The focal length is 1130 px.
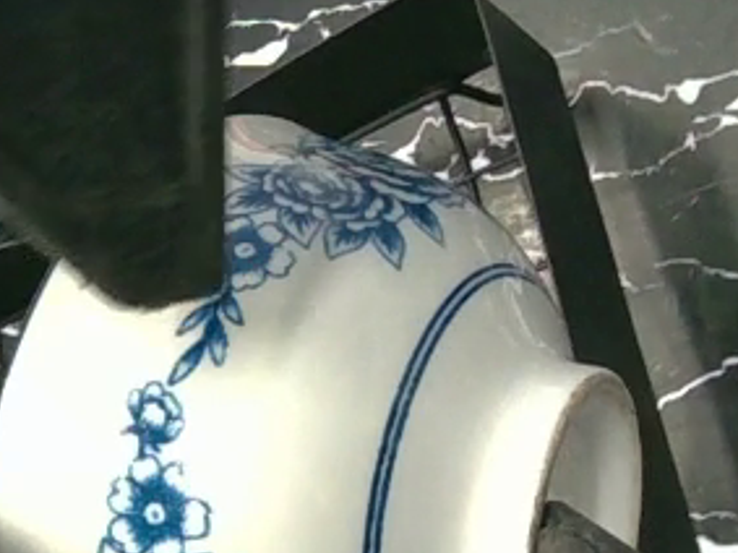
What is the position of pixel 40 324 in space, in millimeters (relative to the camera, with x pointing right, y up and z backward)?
(-41, -6, -137)

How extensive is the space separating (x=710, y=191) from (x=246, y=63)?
0.620 feet

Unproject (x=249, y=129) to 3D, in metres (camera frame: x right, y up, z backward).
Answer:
(-0.017, 0.021, -0.163)

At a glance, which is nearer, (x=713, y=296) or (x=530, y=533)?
(x=530, y=533)

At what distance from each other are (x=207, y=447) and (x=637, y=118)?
0.249 m

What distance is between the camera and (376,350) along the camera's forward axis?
0.443 ft

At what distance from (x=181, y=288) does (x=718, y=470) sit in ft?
0.769

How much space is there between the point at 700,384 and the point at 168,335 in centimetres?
22.1

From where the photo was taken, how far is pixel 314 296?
0.137 meters

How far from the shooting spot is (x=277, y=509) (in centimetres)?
12.6

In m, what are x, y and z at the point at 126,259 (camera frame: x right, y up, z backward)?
(-0.023, 0.002, -0.107)

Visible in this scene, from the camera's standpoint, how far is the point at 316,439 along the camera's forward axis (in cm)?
12.9

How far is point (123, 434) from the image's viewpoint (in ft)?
0.423

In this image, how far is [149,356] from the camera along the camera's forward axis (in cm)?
13.1

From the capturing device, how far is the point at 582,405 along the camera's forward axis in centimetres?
15.0

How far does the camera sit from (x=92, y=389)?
0.430 ft

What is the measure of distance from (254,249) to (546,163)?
0.173 meters

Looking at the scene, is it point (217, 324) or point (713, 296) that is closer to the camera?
point (217, 324)

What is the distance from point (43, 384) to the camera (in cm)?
13.3

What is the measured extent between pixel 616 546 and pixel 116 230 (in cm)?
6.2
